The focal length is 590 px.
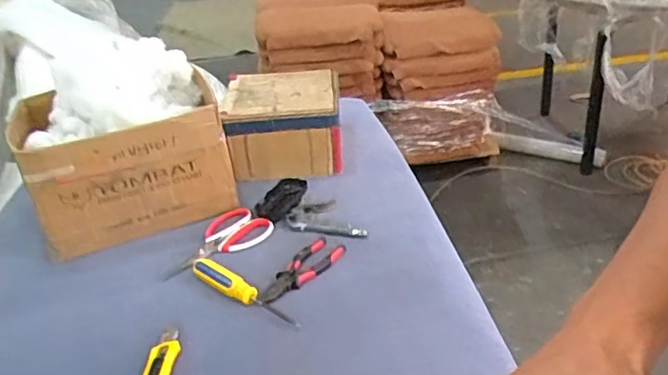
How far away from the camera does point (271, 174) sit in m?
1.11

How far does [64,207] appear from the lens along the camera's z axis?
2.901 ft

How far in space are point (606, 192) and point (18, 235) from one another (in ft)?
7.24

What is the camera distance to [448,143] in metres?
2.44

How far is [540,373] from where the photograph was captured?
0.917 ft

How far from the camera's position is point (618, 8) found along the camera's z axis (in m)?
1.91

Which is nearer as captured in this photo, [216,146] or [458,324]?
[458,324]

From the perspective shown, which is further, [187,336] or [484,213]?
[484,213]

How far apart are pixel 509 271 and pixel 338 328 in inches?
52.23

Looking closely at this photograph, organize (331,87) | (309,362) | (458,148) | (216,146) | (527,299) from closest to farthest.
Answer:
1. (309,362)
2. (216,146)
3. (331,87)
4. (527,299)
5. (458,148)

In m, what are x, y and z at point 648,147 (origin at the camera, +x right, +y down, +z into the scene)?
(1.386, -0.177, 2.584)

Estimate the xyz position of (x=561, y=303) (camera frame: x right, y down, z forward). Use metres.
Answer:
(0.692, 0.353, 1.783)

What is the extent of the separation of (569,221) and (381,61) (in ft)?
3.07

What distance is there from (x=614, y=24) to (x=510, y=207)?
0.79m

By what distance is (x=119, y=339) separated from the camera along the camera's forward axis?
75.2 cm

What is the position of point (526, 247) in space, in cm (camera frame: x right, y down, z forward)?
(68.7, 21.3, 209.7)

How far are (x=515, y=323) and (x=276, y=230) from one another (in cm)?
107.6

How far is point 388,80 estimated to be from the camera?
2.22 metres

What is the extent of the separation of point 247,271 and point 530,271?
4.362 feet

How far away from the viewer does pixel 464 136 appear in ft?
8.08

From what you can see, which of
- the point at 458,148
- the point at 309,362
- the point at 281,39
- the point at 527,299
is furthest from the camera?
the point at 458,148

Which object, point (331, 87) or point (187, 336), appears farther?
point (331, 87)

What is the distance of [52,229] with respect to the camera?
0.90m
